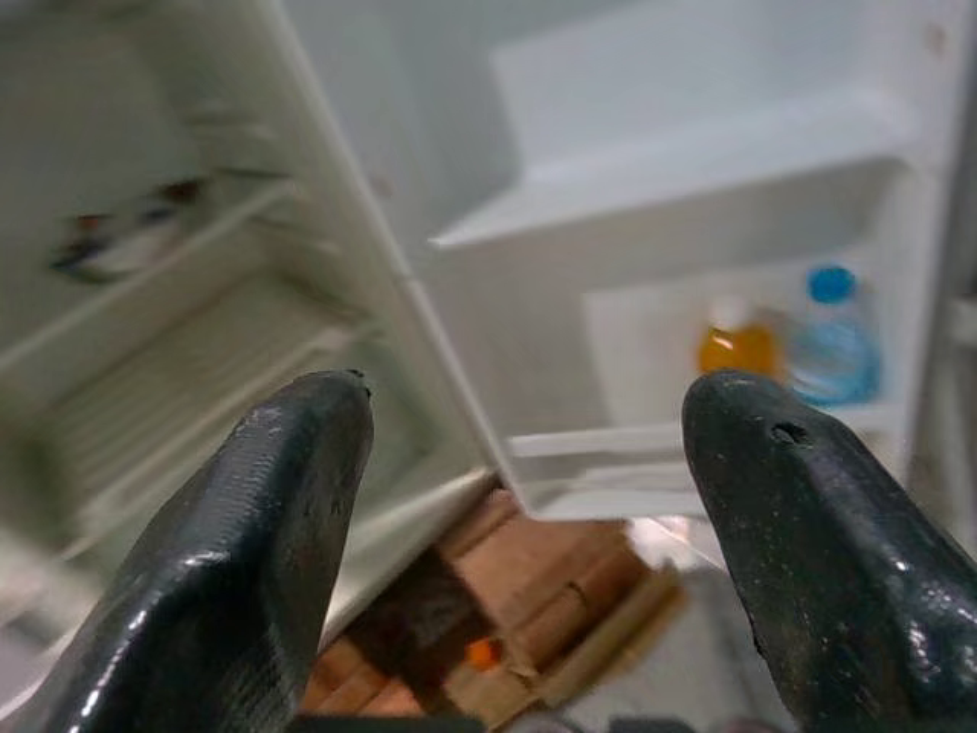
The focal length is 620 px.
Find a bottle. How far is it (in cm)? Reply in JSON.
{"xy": [832, 355], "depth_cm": 47.4}
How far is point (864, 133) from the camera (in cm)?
36.9
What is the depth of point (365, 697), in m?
0.777
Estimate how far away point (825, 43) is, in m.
0.380
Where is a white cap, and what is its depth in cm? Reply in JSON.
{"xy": [730, 312], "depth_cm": 49.6}
